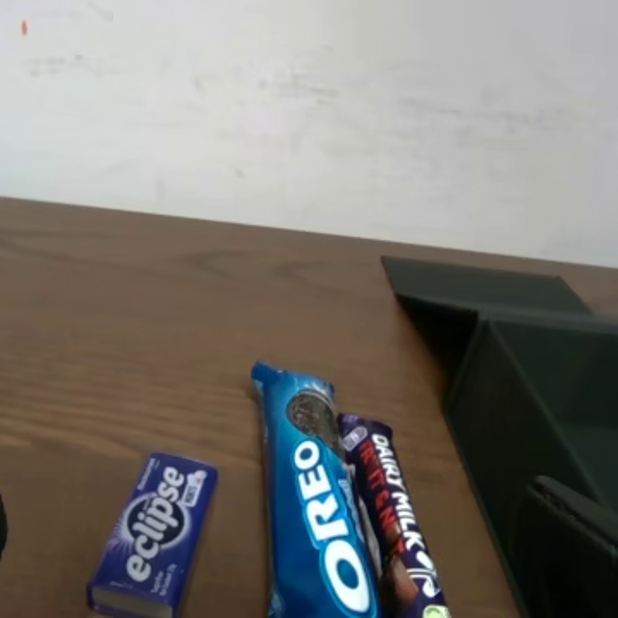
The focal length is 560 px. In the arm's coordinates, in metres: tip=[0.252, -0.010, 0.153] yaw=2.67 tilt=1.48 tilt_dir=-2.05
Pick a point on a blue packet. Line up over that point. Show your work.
Blue packet: at (325, 584)
Spot straight below the gripper: below the image
Gap right in the image ≈ 0.047 m
Gap up in the image ≈ 0.071 m
Image right, in the arm's axes = (cos(yaw), sin(yaw)) = (cos(2.67), sin(2.67)) = (-0.891, 0.454)
Image up, in the arm's axes = (-sin(yaw), cos(yaw)) = (-0.454, -0.891)
Move = gap right * image right + gap up * image up = 0.047 * (-0.891, 0.454) + 0.071 * (-0.454, -0.891) = (-0.074, -0.042) m
Goal = tip + move = (0.252, -0.010) + (-0.074, -0.042) = (0.178, -0.052) m
Length of the move = sqrt((-0.074)^2 + (-0.042)^2) = 0.085 m
Lined up before the move (within 0.02 m)? 0.085 >= 0.02, so no
